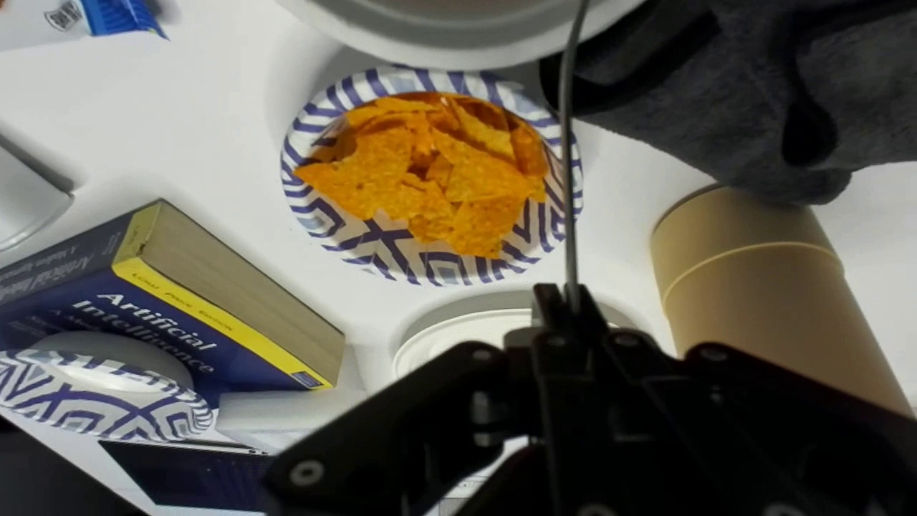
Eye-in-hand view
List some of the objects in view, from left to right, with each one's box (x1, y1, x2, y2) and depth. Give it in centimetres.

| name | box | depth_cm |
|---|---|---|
| white cup | [0, 147, 72, 252] | 28.4 |
| blue patterned paper bowl | [0, 349, 213, 441] | 42.6 |
| blue textbook | [0, 201, 344, 407] | 30.4 |
| blue patterned paper bowl | [281, 66, 565, 287] | 31.0 |
| orange tortilla chip | [295, 163, 377, 220] | 26.8 |
| orange tortilla chip | [333, 128, 357, 161] | 25.6 |
| orange tortilla chip | [345, 105, 387, 130] | 24.9 |
| orange tortilla chip | [374, 97, 438, 113] | 24.6 |
| orange tortilla chip | [408, 181, 454, 244] | 29.7 |
| orange tortilla chip | [426, 154, 453, 191] | 27.8 |
| orange tortilla chip | [433, 130, 531, 202] | 26.6 |
| orange tortilla chip | [447, 197, 525, 259] | 28.9 |
| orange tortilla chip | [451, 100, 516, 163] | 24.4 |
| orange tortilla chip | [511, 121, 549, 177] | 25.0 |
| dark gray cloth | [573, 0, 917, 204] | 21.4 |
| tan cylindrical container | [651, 188, 913, 416] | 26.7 |

